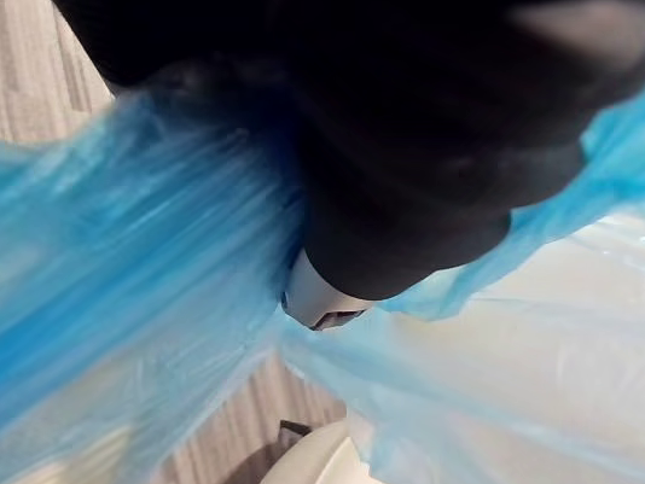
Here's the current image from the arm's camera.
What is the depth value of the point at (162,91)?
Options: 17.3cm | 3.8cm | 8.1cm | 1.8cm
8.1cm
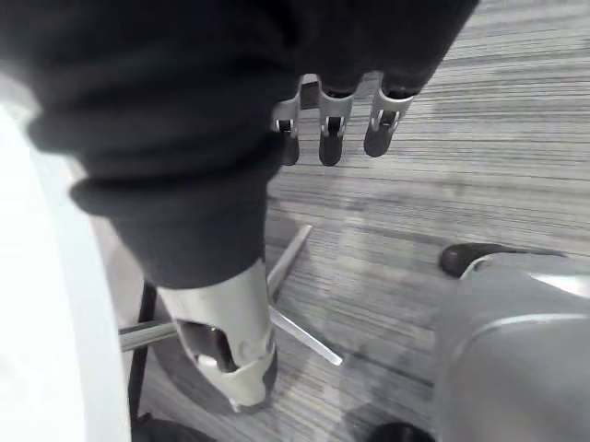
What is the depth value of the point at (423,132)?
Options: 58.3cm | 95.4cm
58.3cm
